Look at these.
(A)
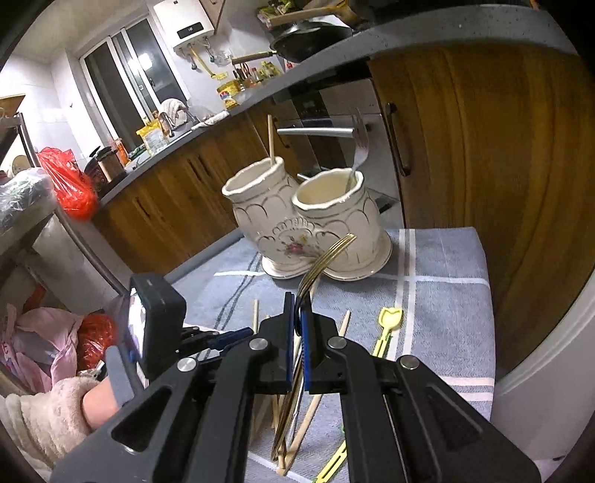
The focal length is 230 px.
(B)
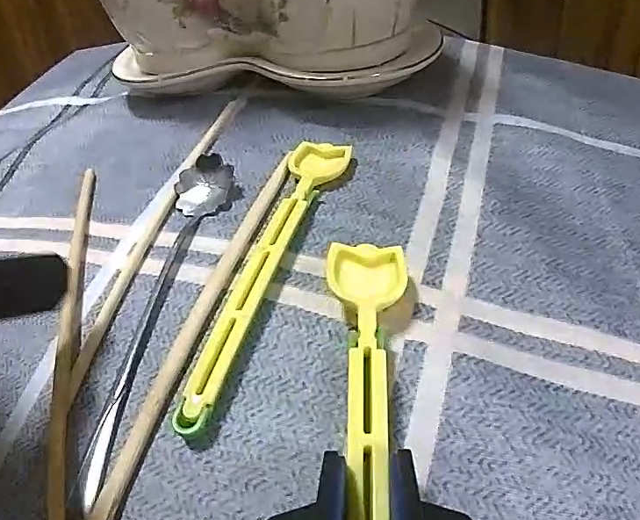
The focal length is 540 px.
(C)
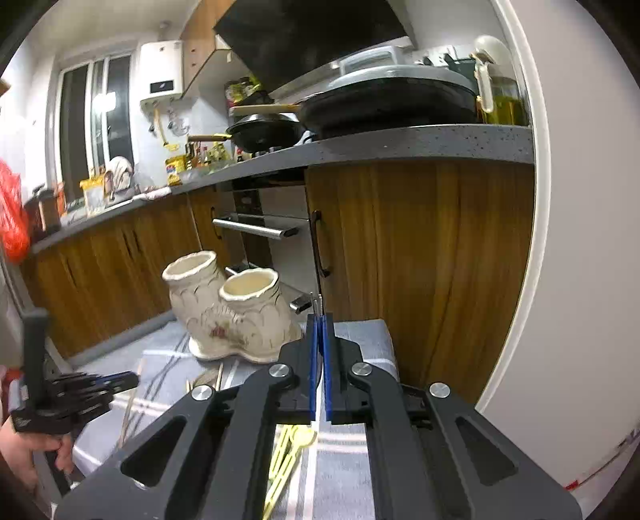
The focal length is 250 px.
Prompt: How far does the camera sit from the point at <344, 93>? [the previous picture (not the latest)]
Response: 253 mm, roughly.

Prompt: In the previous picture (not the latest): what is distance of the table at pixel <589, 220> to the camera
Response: 185 mm from the camera.

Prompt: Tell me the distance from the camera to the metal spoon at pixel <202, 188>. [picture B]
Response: Roughly 216 mm.

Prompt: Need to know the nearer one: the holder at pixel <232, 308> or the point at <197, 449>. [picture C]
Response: The point at <197, 449>, by the look of it.

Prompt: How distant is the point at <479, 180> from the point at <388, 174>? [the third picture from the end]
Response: Somewhere around 235 mm.

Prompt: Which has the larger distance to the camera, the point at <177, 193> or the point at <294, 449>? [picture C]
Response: The point at <177, 193> is farther.

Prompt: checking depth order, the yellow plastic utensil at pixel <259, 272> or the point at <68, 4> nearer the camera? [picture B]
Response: The closer one is the yellow plastic utensil at pixel <259, 272>.

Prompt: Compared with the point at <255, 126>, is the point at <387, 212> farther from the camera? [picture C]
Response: no

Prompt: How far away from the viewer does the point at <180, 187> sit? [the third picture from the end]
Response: The depth is 1213 mm.

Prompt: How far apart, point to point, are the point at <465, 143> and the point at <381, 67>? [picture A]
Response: Somewhere around 189 mm.

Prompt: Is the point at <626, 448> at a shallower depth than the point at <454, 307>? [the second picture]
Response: yes

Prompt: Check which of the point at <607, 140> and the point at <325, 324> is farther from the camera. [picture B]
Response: The point at <607, 140> is farther.

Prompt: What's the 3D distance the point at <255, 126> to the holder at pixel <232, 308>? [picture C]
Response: Somewhere around 892 mm.

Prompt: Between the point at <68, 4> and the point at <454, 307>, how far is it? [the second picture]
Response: roughly 1361 mm

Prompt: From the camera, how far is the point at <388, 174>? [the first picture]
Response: Estimated at 470 mm.

